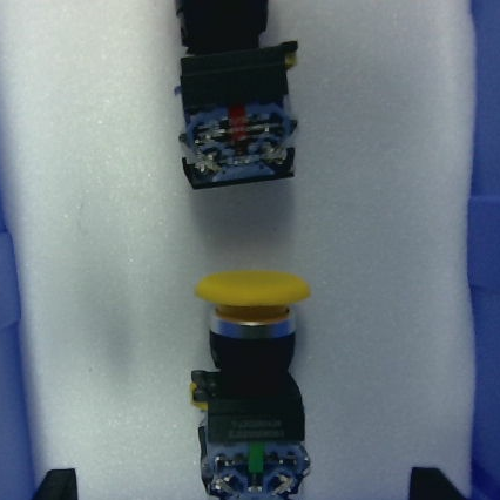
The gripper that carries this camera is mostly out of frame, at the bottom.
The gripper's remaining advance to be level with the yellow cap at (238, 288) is 0.029 metres.
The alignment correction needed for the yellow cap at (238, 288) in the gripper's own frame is 0.001 metres to the left and 0.053 metres up.
